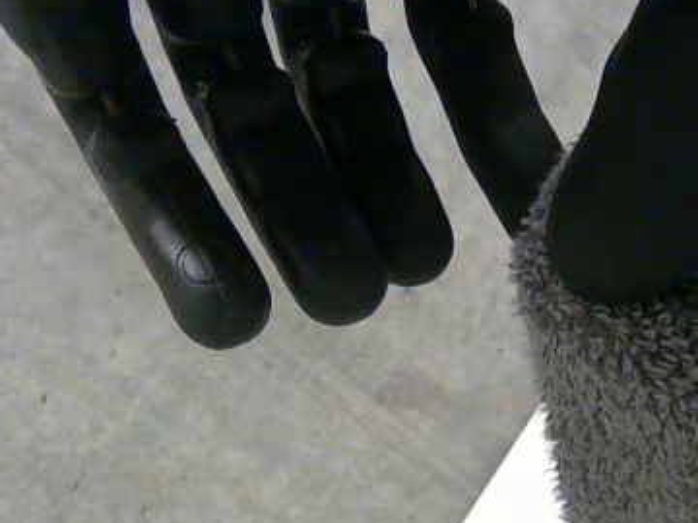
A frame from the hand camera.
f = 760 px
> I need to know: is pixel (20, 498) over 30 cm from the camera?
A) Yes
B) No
A
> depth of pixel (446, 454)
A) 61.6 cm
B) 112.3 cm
A
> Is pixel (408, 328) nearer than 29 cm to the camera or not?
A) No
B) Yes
A
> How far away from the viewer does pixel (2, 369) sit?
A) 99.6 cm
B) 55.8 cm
B
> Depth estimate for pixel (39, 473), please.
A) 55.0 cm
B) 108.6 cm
A
